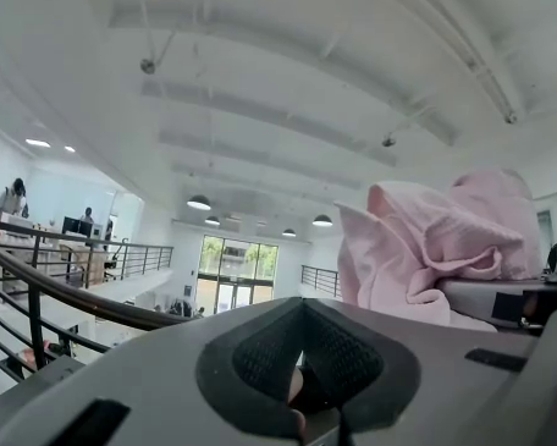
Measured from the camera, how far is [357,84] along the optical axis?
1.85 m

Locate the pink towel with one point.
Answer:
[445,233]

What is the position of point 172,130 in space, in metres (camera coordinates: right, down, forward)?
(-2.406, -2.008, 3.559)

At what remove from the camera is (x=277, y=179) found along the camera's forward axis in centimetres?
500.2

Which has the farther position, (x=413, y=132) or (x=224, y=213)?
(x=224, y=213)

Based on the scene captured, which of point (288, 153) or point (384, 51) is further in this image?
point (288, 153)

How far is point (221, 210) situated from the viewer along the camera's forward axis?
6666 mm

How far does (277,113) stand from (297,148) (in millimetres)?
1025

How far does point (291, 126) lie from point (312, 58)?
1434 mm

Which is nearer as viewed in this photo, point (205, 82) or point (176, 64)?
point (176, 64)

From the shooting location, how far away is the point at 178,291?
20.167 feet

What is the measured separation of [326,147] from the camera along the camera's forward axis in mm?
3602

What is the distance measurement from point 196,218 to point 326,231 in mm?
4784

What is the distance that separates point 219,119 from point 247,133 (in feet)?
2.13

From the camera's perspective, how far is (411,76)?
1574 mm

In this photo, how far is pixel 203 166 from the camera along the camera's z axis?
15.723 feet

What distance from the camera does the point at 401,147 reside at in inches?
120.85

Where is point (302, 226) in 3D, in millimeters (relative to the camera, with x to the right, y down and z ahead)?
(947, 152, 7296)
